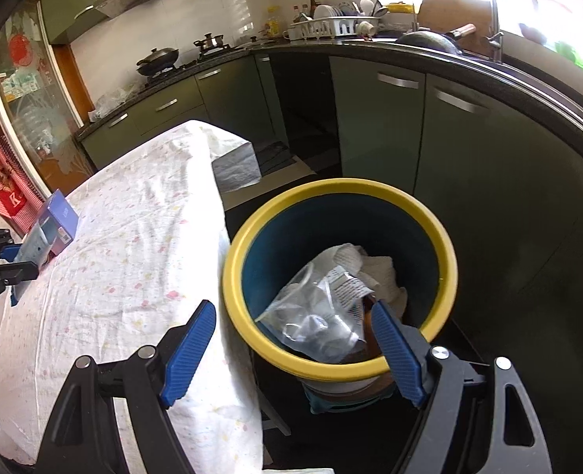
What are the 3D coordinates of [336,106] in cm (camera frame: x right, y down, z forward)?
(16.1, -47.2, 77.0)

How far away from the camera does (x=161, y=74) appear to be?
122.3cm

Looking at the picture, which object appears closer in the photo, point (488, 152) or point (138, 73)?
point (488, 152)

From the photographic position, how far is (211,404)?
12.7cm

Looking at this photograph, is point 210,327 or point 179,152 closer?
point 210,327

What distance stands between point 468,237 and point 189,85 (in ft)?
5.195

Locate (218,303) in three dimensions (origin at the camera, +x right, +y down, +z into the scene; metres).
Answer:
(-0.066, 0.060, 0.206)

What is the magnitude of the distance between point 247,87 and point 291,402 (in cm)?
168.5

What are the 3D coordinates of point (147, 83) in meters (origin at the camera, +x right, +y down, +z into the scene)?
(-1.061, -1.142, 1.281)

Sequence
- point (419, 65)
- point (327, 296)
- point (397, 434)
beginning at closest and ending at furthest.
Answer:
point (327, 296), point (419, 65), point (397, 434)

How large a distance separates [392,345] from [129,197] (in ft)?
1.247

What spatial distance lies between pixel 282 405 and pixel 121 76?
7.581 feet

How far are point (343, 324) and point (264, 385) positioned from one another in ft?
2.181

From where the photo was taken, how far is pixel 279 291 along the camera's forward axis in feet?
1.079

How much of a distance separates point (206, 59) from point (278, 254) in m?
1.591

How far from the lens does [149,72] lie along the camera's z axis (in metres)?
1.155

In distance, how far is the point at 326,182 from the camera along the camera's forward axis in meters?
0.296

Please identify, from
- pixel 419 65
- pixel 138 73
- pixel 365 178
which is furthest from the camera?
pixel 138 73

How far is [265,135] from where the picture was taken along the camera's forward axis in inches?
64.55

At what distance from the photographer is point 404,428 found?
513 millimetres

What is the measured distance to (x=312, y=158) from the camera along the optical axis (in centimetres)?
124.9

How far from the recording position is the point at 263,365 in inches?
29.71

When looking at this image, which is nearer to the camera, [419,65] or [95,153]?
[419,65]
